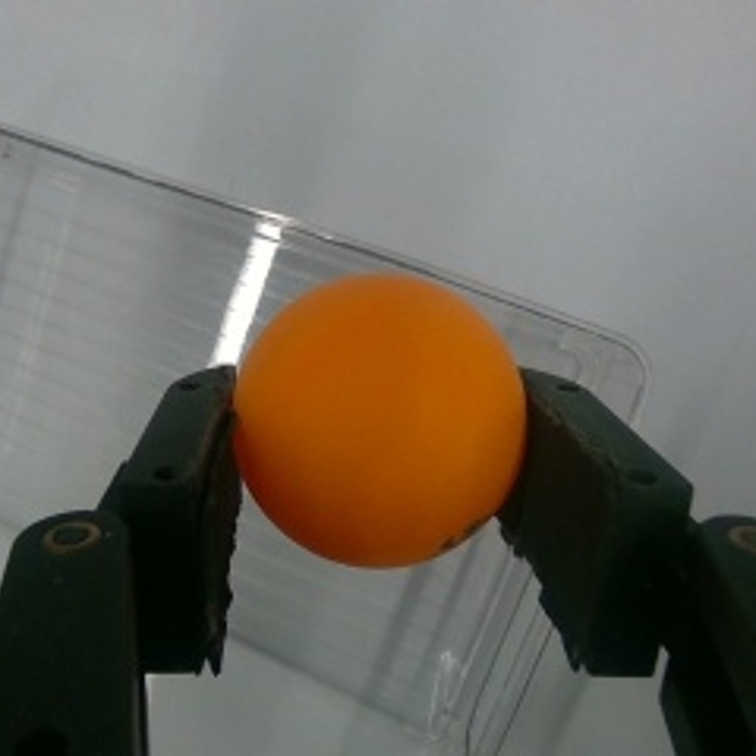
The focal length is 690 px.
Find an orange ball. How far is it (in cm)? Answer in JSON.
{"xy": [379, 398], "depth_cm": 7.5}
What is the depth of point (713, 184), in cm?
21.4
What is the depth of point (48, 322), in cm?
28.2
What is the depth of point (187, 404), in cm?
8.6
